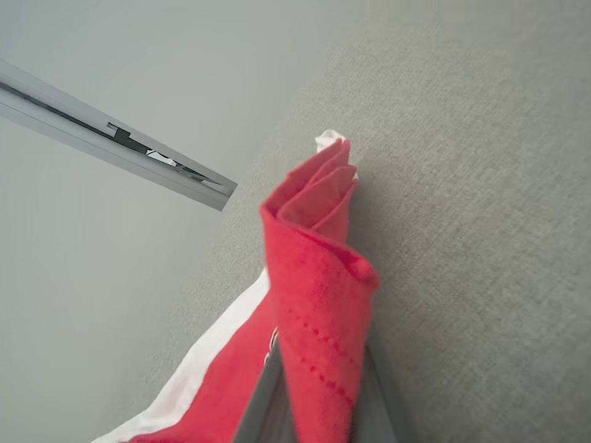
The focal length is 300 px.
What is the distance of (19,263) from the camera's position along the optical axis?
23.32 inches

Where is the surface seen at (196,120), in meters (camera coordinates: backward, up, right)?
(-0.581, 0.181, -0.177)

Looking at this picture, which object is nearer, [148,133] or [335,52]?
[335,52]

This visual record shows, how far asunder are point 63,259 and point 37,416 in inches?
18.37

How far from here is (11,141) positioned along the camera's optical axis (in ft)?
1.693

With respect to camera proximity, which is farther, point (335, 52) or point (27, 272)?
point (27, 272)

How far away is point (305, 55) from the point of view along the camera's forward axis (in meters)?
0.572

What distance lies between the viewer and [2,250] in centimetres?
57.5

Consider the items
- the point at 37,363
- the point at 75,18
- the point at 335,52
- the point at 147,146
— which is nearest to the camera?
the point at 335,52

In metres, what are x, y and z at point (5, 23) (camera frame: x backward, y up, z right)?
(-0.460, 0.278, -0.407)

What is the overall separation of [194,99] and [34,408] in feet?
2.693

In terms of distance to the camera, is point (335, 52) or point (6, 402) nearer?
point (335, 52)

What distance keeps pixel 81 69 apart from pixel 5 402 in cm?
76.0

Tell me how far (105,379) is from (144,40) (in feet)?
2.473

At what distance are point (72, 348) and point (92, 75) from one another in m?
0.574

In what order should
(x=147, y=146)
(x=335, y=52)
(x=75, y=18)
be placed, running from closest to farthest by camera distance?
(x=335, y=52), (x=75, y=18), (x=147, y=146)

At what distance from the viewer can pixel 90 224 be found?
60.1cm

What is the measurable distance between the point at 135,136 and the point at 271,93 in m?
0.252

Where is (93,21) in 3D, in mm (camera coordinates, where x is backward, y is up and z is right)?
(-485, 294, -296)

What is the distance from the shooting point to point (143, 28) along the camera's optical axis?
50.3 centimetres

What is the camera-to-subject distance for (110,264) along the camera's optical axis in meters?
0.643

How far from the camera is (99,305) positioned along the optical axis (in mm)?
671

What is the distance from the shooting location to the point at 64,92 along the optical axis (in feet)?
1.689
